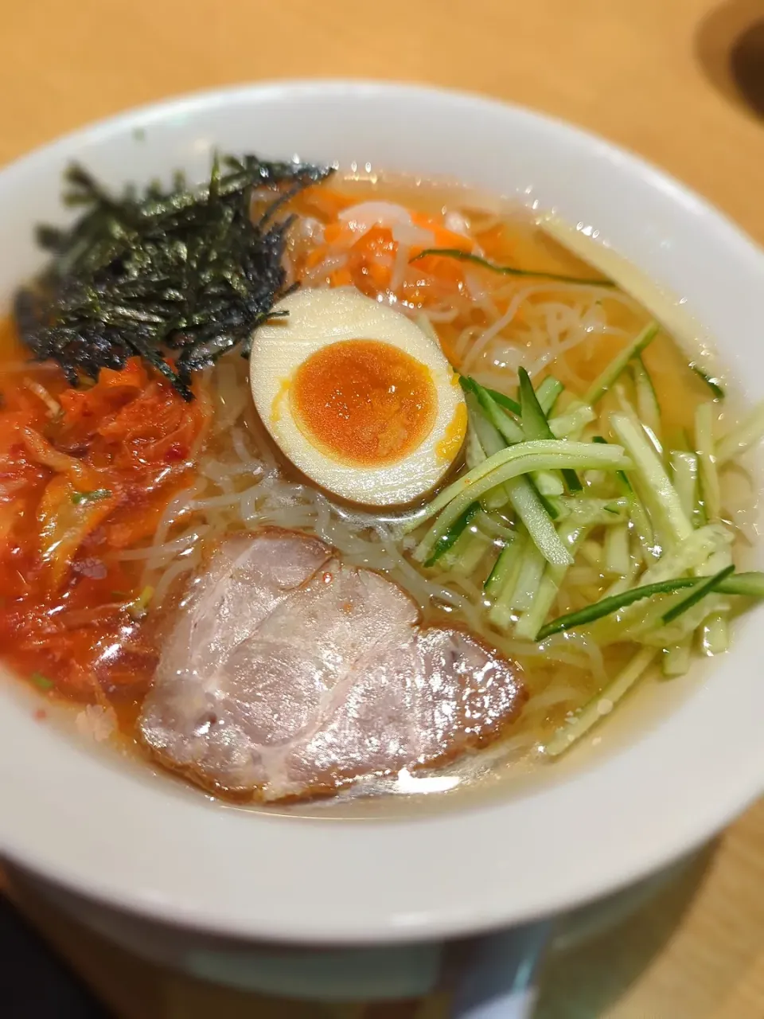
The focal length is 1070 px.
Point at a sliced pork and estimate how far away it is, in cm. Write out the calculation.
Position in the image: (313, 676)
Opposite edges: (161, 663), (524, 694)
Apparent span = √((524 − 161)² + (694 − 663)²) = 364 px
Real span ≈ 7.5 cm
Depth = focal length × real span / apparent span = 1070 × 7.5 / 364 = 22.0 cm
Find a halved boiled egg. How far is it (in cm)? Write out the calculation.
Position in the image: (357, 396)
Opposite edges: (274, 310), (439, 479)
Apparent span = √((439 − 274)² + (479 − 310)²) = 236 px
Real span ≈ 5.6 cm
Depth = focal length × real span / apparent span = 1070 × 5.6 / 236 = 25.4 cm
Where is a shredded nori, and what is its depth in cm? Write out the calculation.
Position in the image: (161, 271)
Opposite edges: (24, 338), (329, 170)
Apparent span = √((329 − 24)² + (338 − 170)²) = 348 px
Real span ≈ 8.7 cm
Depth = focal length × real span / apparent span = 1070 × 8.7 / 348 = 26.8 cm
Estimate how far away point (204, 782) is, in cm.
20.8
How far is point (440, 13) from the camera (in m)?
0.38
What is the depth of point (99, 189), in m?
0.27
